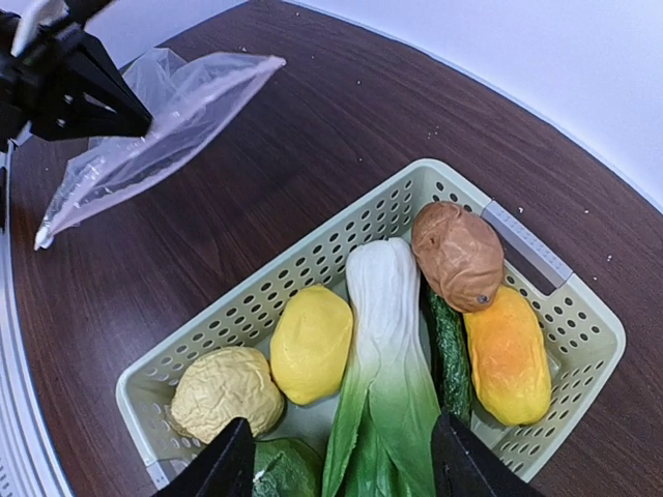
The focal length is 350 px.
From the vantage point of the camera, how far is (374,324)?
0.23 meters

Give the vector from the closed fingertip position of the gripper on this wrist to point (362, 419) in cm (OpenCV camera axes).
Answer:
(1.3, 4.6, 9.5)

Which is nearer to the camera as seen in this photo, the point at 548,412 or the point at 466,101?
the point at 548,412

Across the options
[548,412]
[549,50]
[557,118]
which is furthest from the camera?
[557,118]

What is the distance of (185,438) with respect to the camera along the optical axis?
0.21 m

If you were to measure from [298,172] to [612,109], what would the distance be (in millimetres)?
401

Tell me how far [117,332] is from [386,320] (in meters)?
0.27

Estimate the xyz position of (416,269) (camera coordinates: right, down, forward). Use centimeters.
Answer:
(6.0, 1.7, 25.7)

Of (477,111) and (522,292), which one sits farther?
(477,111)

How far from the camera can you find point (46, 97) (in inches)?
5.90

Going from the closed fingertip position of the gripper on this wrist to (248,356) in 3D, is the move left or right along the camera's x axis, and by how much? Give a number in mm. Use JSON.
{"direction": "left", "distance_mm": 62}

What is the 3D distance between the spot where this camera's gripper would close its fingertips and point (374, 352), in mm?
130

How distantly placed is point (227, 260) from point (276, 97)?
253 mm

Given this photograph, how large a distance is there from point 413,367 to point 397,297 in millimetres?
52

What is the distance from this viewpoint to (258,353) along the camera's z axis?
235 mm

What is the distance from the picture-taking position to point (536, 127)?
0.39m

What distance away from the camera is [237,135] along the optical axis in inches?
16.62

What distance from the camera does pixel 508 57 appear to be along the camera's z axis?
1.331 feet

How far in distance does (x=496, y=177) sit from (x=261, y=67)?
10.46 inches

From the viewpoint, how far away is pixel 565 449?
213mm

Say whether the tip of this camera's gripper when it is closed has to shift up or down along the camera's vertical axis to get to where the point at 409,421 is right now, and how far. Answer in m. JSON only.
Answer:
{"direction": "down", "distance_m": 0.043}

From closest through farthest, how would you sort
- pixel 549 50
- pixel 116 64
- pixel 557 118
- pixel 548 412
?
pixel 548 412
pixel 549 50
pixel 557 118
pixel 116 64

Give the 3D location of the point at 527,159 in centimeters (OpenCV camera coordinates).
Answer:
(22.4, -10.1, 36.2)

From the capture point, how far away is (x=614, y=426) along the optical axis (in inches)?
8.36

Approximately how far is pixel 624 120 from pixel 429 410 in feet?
1.36

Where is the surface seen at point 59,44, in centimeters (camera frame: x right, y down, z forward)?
(-16.5, -12.1, 13.9)
